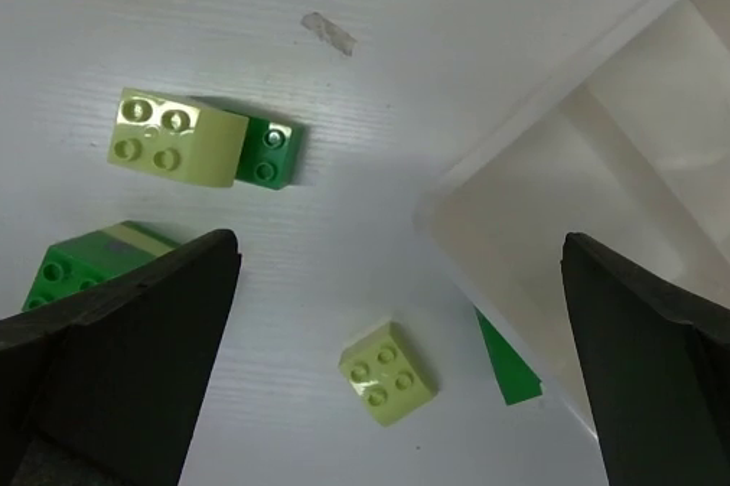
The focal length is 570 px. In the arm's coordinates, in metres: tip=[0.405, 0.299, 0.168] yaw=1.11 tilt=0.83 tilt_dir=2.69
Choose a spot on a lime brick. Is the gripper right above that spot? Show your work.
Lime brick: pixel (380, 364)
Where the gripper would land: (412, 195)
Error right in the picture ~ -0.016 m
Error up in the picture ~ -0.083 m
Picture right, in the arm's axes = (cos(yaw), sin(yaw)) = (cos(1.11), sin(1.11)) = (0.445, 0.896)
Picture up, in the arm's axes = (-sin(yaw), cos(yaw)) = (-0.896, 0.445)
Move = error right * picture right + error up * picture up = -0.016 * (0.445, 0.896) + (-0.083) * (-0.896, 0.445) = (0.067, -0.051) m
New position = tip + move = (0.405, 0.299) + (0.067, -0.051) = (0.472, 0.248) m
Distance to move = sqrt(0.067**2 + (-0.051)**2) = 0.084 m
Lined up (within 0.02 m)? 0.084 >= 0.02, so no
